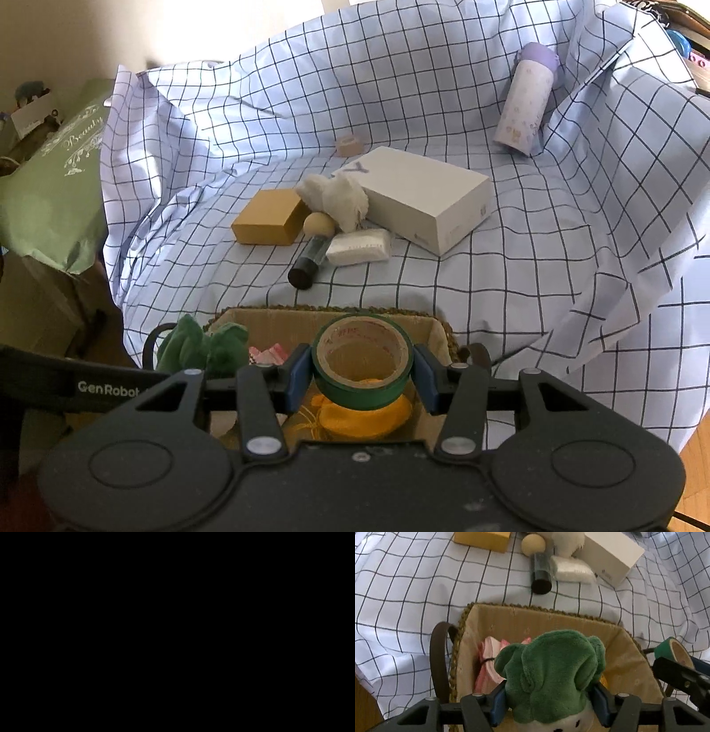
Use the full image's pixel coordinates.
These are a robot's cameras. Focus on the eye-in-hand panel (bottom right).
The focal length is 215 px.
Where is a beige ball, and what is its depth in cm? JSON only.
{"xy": [533, 545], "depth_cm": 30.5}
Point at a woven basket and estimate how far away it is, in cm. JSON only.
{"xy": [521, 617], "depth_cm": 26.5}
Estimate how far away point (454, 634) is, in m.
0.194
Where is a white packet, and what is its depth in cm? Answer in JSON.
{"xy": [572, 569], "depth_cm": 29.1}
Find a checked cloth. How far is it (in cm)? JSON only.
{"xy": [406, 576], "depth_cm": 24.3}
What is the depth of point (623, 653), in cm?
30.2
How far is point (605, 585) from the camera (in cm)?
34.0
